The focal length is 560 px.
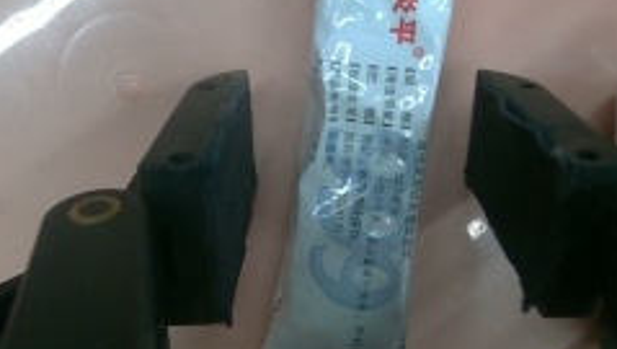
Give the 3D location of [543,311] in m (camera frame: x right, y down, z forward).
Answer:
(0.032, 0.019, 0.076)

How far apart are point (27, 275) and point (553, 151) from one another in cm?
6.5

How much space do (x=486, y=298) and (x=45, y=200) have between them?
0.089m

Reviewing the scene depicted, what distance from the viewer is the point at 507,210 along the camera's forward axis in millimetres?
84

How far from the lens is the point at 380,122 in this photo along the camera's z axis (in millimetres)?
91

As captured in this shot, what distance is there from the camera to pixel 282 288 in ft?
0.325

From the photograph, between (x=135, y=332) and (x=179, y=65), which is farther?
(x=179, y=65)

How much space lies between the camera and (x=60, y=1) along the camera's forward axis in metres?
0.105

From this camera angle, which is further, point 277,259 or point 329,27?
point 277,259

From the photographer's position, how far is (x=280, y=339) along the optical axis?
0.324ft

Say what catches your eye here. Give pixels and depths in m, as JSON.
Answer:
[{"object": "white tube", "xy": [373, 140], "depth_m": 0.092}]

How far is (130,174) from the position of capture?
0.109 metres

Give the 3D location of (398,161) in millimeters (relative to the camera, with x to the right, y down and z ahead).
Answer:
(15, -2, 92)

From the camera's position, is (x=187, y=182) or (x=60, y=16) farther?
(x=60, y=16)

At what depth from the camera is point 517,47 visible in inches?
4.20

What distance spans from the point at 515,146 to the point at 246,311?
0.205 ft

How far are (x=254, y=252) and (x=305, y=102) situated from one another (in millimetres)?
31

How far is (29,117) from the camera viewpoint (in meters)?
0.108
